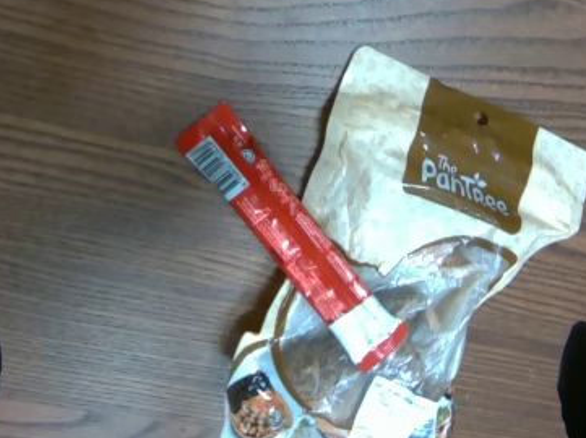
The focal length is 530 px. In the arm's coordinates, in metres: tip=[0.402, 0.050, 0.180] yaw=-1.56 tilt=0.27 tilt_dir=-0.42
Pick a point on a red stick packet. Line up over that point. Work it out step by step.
Red stick packet: pixel (216, 145)
Spot straight below the gripper: (230, 157)
Offset right in the image ~ -0.007 m
Offset up in the image ~ 0.006 m
Image right, in the arm's axes = (cos(yaw), sin(yaw)) = (cos(-1.56), sin(-1.56)) = (0.011, -1.000)
Image up, in the arm's axes = (-sin(yaw), cos(yaw)) = (1.000, 0.011)
Move = offset right * image right + offset up * image up = -0.007 * (0.011, -1.000) + 0.006 * (1.000, 0.011) = (0.006, 0.007) m
Target = tip + move = (0.402, 0.050) + (0.006, 0.007) = (0.408, 0.057) m
Distance to move = sqrt(0.006**2 + 0.007**2) = 0.009 m
Lined up before the move (within 0.02 m)? 0.009 < 0.02, so yes
